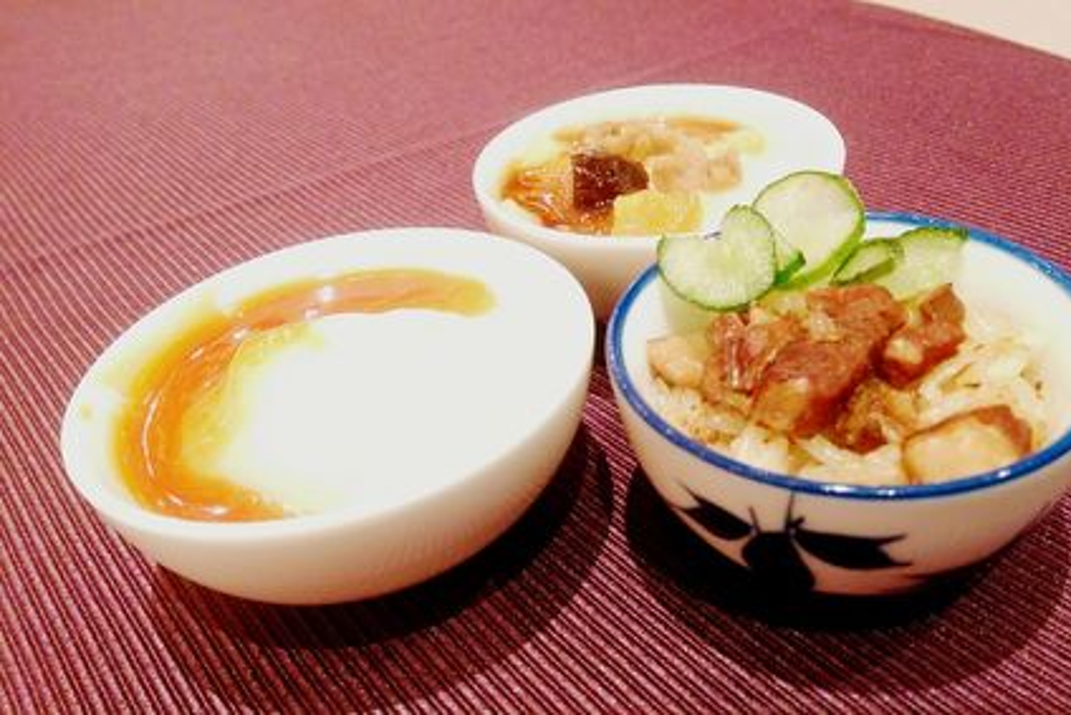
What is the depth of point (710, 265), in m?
0.223
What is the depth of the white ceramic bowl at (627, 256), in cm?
31.9
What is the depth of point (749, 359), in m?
0.205
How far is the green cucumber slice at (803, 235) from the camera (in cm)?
23.0
